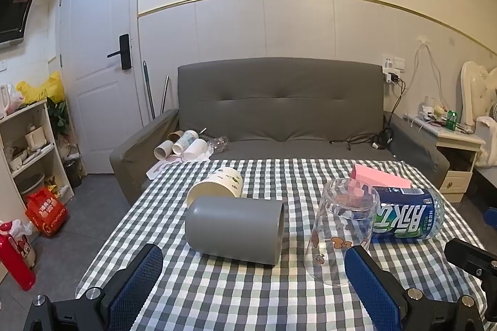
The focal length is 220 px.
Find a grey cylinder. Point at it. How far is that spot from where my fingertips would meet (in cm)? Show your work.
Where the fingertips would meet: pixel (252, 241), depth ≈ 13.1 cm
Grey cylinder: pixel (226, 226), depth ≈ 21.6 cm
Forward = object depth - fingertip depth = 21.6 - 13.1 = 8.5 cm
Right of the fingertips ≈ -2.6 cm
Down from the fingertips ≈ 0.9 cm
Distance = √(forward² + right² + down²) = √(8.5² + (-2.6)² + 0.9²) = 8.9 cm
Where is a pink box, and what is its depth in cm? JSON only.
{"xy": [370, 176], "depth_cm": 28.8}
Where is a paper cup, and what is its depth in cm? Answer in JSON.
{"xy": [224, 182], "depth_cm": 28.1}
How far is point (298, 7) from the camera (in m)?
0.923
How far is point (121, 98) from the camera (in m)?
1.288
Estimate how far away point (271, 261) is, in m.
0.215
